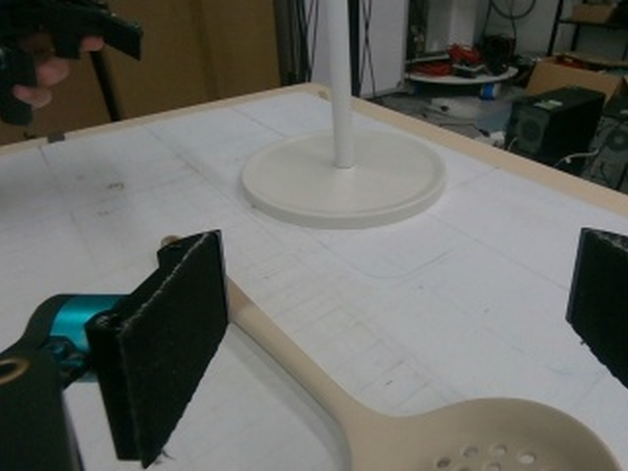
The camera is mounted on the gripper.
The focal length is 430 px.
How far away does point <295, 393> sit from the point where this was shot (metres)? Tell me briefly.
The depth of point <295, 393> is 0.233m.
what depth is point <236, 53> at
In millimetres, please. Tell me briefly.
Point <236, 53> sits 2055mm from the camera.
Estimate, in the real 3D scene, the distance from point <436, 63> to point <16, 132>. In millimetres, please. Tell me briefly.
The segment joining point <436, 63> and point <16, 132> has a length of 2274mm.
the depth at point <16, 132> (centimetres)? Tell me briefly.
The distance from the camera to point <16, 132> is 176.1cm.
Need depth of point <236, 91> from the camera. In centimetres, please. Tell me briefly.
Point <236, 91> appears at a camera distance of 212.8cm.
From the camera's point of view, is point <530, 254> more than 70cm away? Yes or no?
no
